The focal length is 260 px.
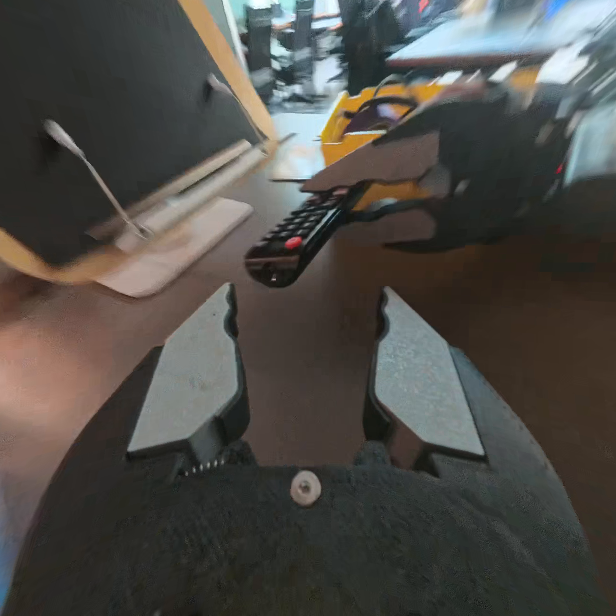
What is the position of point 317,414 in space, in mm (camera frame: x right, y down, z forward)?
(7, 82, 198)

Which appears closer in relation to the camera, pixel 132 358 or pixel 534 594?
pixel 534 594

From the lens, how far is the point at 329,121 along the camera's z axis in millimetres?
347

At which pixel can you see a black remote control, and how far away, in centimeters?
[293, 236], 14.9 centimeters

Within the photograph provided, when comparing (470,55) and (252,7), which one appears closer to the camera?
(470,55)

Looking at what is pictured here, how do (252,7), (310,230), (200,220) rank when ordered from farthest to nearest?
1. (252,7)
2. (200,220)
3. (310,230)

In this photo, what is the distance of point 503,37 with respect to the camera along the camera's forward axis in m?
1.33

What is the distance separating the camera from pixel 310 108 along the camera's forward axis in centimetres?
350.3

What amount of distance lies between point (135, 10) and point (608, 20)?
2.41 metres

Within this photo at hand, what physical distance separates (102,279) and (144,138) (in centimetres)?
18.3

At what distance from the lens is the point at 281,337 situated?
0.814 ft

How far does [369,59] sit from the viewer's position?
158.8 cm

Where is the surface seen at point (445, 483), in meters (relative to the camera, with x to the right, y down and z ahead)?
(0.029, 0.037, 0.054)

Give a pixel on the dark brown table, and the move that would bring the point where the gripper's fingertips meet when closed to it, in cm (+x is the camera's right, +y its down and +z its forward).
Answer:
(494,321), offset (17.0, 2.7, 8.3)

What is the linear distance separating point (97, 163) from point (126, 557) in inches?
11.14

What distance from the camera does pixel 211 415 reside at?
0.219 ft

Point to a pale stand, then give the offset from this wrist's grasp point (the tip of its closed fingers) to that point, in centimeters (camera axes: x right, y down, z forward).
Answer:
(183, 247), offset (-17.3, -7.0, 20.6)

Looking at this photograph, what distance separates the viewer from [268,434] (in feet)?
0.63

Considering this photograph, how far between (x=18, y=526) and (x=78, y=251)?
0.19 m

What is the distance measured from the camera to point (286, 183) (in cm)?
46.7

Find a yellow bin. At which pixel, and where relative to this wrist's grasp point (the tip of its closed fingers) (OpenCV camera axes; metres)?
[360, 123], offset (0.072, -0.238, 0.201)
